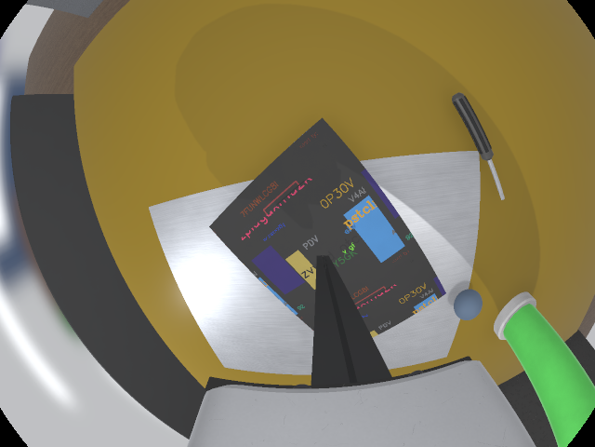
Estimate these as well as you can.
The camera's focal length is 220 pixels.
what is distance between the book at pixel (334, 223) and the spot at pixel (223, 53)
Tell me briefly.

Just about 21.5 centimetres.

Along the viewing direction, how far away is the ball at pixel (468, 304)? Tell me briefly.

Its depth is about 18.7 centimetres.

For the log: distance between the ball at pixel (468, 304) and the screwdriver at pixel (476, 134)? Tell me briefly.

About 18.7 centimetres apart.

Camera distance of the book at pixel (334, 223)? Tell me briefly.

About 20.3 centimetres from the camera.

Between the spot at pixel (223, 297) and the screwdriver at pixel (476, 134), which is further from where the shot was taken? Tell me briefly.

The spot at pixel (223, 297) is the farther one.

For this image, determine the depth of the spot at pixel (501, 349). Tell me briefly.

Maybe 24.1 centimetres.

